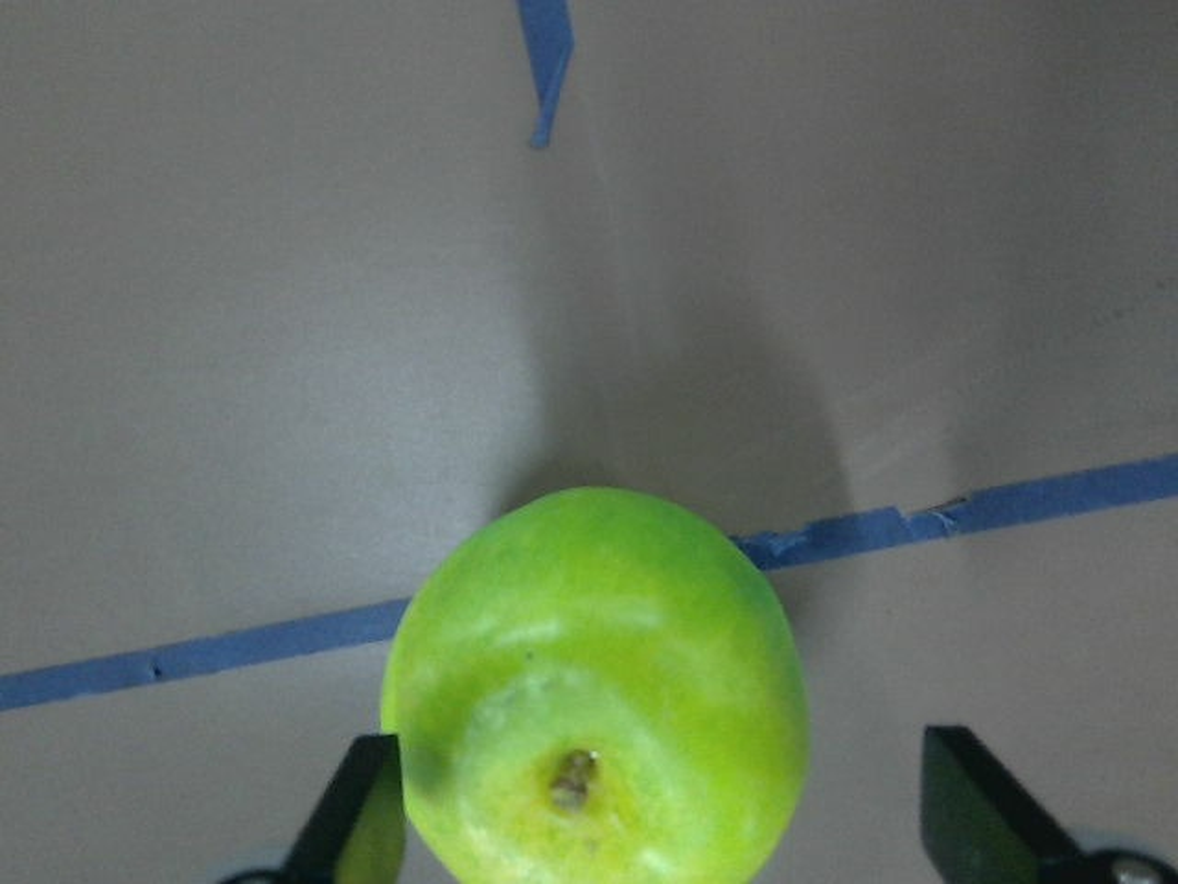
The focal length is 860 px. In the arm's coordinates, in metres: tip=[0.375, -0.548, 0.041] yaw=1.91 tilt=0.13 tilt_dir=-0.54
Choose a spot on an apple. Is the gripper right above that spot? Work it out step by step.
Apple: at (595, 698)
Going straight down, the gripper lands at: (655, 750)
Error right in the picture ≈ -0.010 m
Error up in the picture ≈ 0.017 m
Picture right, in the arm's axes = (cos(yaw), sin(yaw)) = (cos(1.91), sin(1.91)) = (-0.333, 0.943)
Picture up, in the arm's axes = (-sin(yaw), cos(yaw)) = (-0.943, -0.333)
Move = error right * picture right + error up * picture up = -0.010 * (-0.333, 0.943) + 0.017 * (-0.943, -0.333) = (-0.013, -0.015) m
Goal = tip + move = (0.375, -0.548) + (-0.013, -0.015) = (0.362, -0.563) m
Length of the move = sqrt((-0.013)^2 + (-0.015)^2) = 0.01985 m
Lined up (within 0.02 m)? 0.01985 < 0.02, so yes
